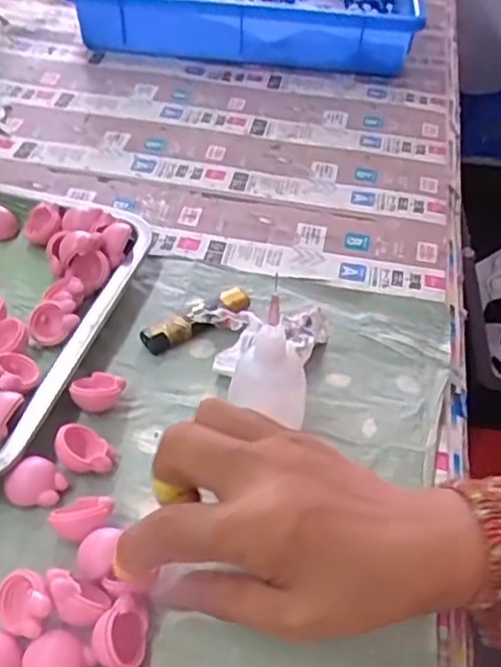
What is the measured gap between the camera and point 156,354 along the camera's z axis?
0.436 meters

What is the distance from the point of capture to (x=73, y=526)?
325 mm

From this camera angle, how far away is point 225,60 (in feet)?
2.400

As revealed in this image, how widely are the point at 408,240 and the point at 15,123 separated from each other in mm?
366

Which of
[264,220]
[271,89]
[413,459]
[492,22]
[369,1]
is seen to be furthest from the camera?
[492,22]

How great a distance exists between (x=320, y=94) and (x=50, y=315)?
0.402 metres

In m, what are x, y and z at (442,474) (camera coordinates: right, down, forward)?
(0.114, 0.083, 0.385)

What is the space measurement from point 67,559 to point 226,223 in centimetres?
30.1

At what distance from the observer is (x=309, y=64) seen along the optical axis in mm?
726

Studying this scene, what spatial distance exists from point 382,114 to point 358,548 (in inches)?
20.32

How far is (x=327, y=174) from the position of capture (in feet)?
1.968

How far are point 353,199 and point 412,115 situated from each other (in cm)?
15.8

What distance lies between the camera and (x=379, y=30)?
685mm

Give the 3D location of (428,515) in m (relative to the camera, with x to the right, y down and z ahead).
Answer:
(0.080, 0.082, 0.290)

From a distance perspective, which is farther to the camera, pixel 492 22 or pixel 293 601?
pixel 492 22

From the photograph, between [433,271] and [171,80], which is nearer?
[433,271]

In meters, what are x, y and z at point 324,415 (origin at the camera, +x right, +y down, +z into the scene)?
(0.046, 0.052, 0.410)

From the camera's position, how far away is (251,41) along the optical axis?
2.334ft

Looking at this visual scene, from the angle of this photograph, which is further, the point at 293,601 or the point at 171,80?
the point at 171,80

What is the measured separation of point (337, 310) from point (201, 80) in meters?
0.357

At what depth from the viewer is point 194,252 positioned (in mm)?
517

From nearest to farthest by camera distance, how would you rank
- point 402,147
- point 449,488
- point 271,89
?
point 449,488, point 402,147, point 271,89

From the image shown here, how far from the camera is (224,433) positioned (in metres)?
0.294
